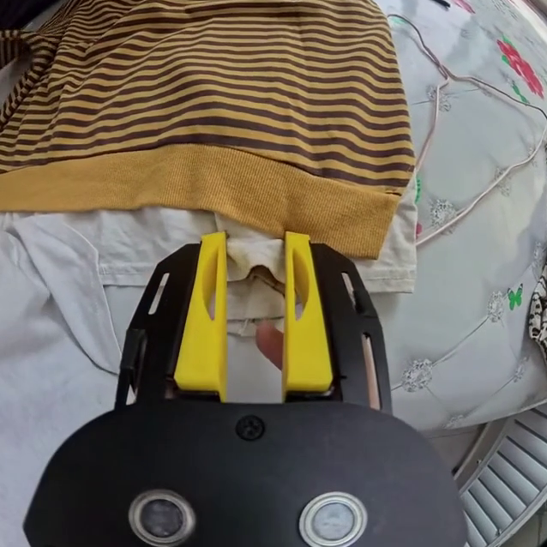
From the viewpoint of this photo, point (399, 188) is 16.7 cm away.
From the viewpoint of this photo, point (321, 144) is 17.0 cm away.
From the viewpoint of this photo, point (187, 39) is 16.1 cm away.
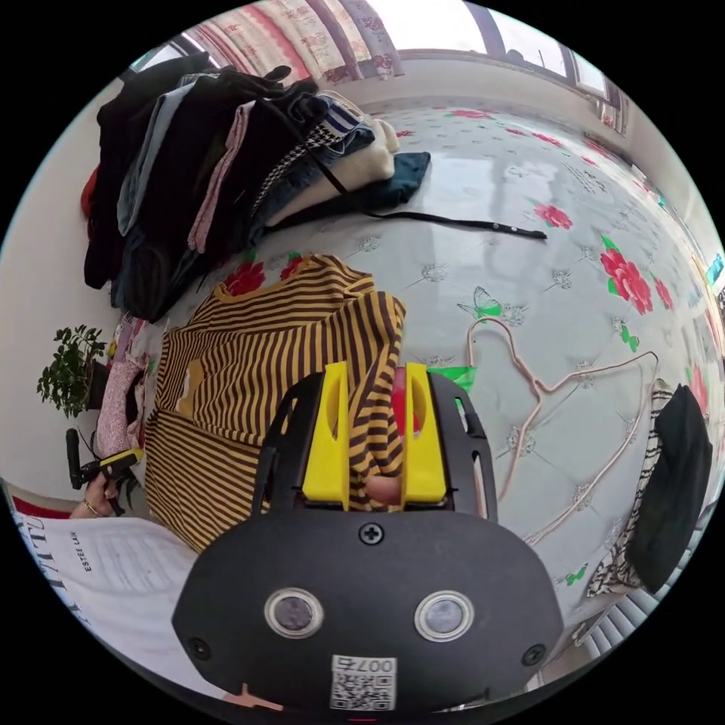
From the viewpoint of this photo, point (455, 344) is 22.2 cm away.
From the viewpoint of this photo, point (287, 302) is 30.6 cm away.
From the viewpoint of this photo, point (206, 310) is 38.2 cm away.
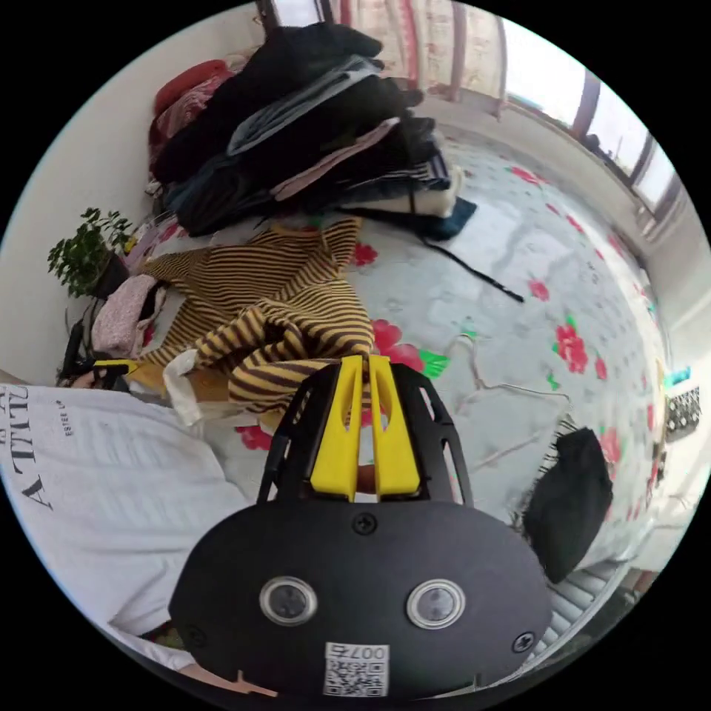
From the viewpoint of this photo, point (341, 198) is 42.1 cm away.
From the viewpoint of this photo, point (478, 216) is 47.3 cm away.
From the viewpoint of this photo, point (502, 415) is 33.5 cm away.
